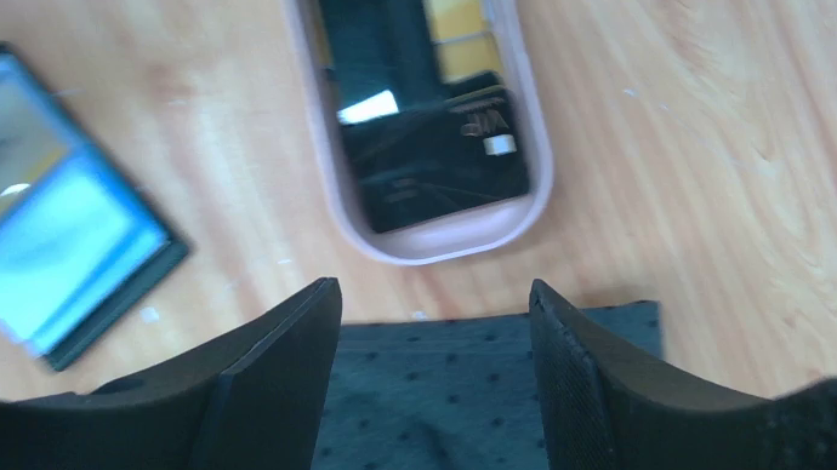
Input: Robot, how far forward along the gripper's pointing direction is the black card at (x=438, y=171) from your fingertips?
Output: 0.108 meters ahead.
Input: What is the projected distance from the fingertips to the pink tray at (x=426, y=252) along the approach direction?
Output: Roughly 0.081 meters ahead of the tips.
